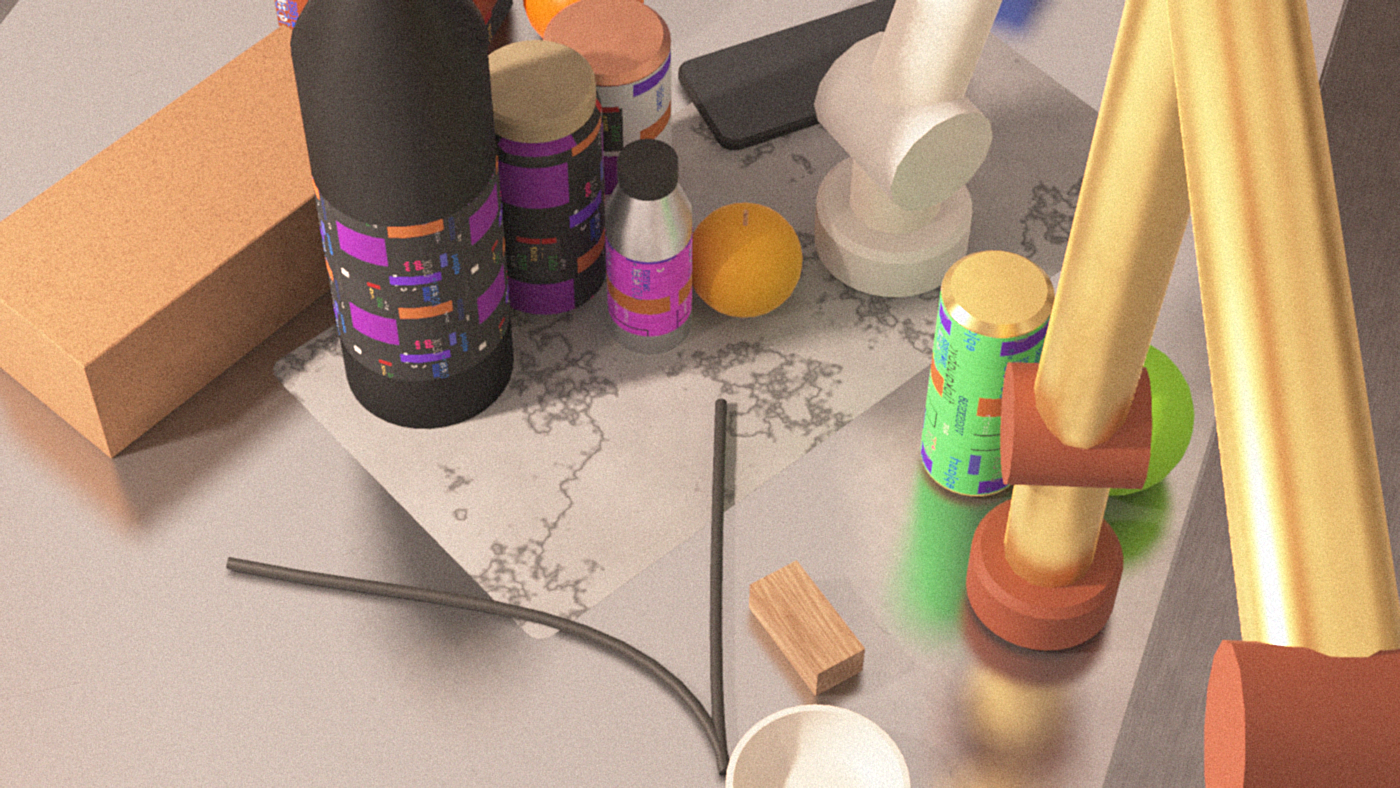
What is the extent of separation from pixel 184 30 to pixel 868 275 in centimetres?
44.0

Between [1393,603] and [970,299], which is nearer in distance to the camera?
[1393,603]

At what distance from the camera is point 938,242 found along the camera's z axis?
1.297 metres

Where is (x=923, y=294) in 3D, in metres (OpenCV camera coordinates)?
(0.120, -0.053, 1.321)

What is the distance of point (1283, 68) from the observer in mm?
734

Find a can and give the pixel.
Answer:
[975,360]

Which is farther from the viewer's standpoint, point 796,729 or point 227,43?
point 227,43

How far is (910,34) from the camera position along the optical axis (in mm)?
1211

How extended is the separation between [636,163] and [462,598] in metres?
0.228

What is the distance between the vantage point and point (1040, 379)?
1059 mm

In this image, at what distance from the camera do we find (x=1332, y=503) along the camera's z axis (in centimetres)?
66.4

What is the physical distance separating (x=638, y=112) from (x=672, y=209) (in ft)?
0.249

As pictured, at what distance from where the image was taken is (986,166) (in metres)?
1.379

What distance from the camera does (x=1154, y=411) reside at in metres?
1.189

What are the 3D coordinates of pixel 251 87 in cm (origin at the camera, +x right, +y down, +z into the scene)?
(-23.8, -16.3, 130.8)

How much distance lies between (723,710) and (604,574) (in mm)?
98

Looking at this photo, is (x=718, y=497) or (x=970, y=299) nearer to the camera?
(x=970, y=299)

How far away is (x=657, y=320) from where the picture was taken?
4.175 feet
